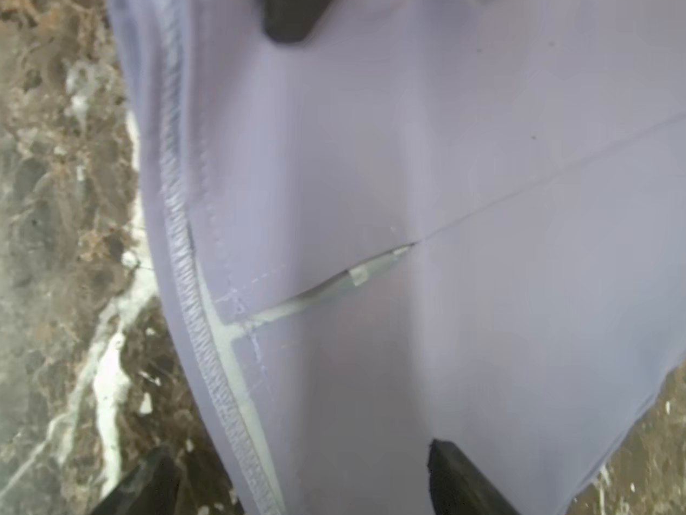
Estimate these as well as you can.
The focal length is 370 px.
the surface at (649, 222) or the surface at (114, 420) in front	The surface at (114, 420).
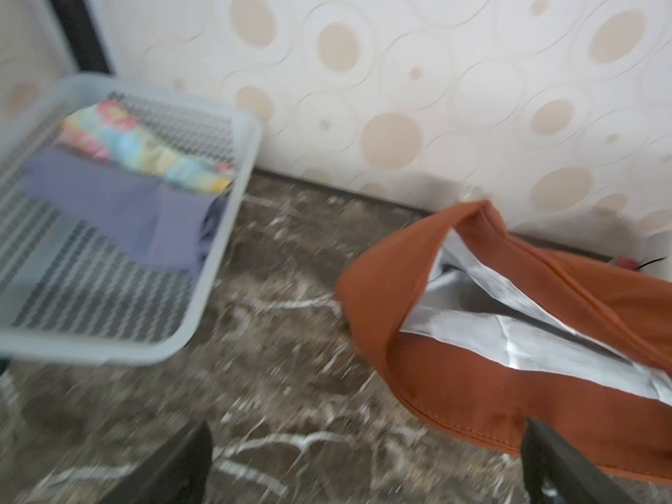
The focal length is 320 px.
the surface at (484, 173) or the surface at (46, 154) in front	The surface at (46, 154).
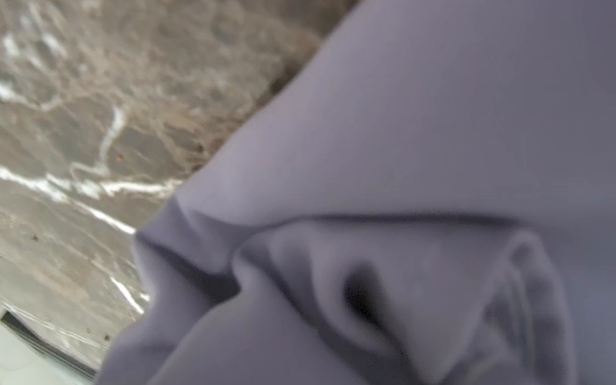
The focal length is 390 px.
the surface at (47, 173) or the surface at (94, 93) in front	The surface at (94, 93).
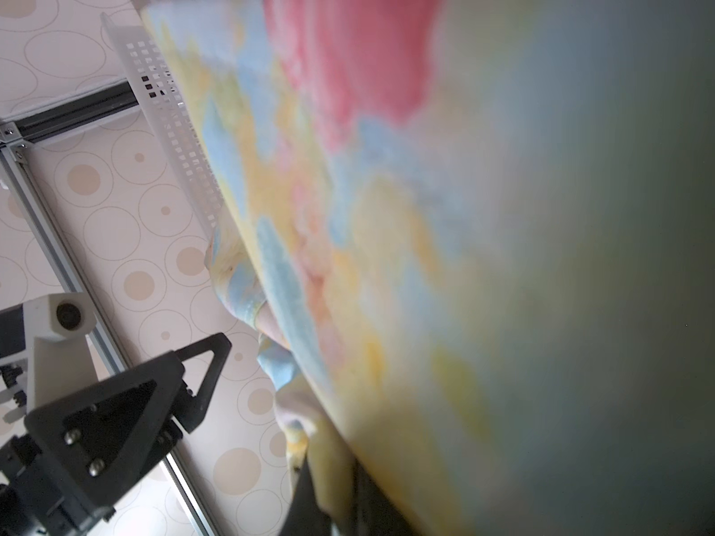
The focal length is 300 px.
the surface at (347, 480) or the surface at (181, 328) in front	The surface at (347, 480).
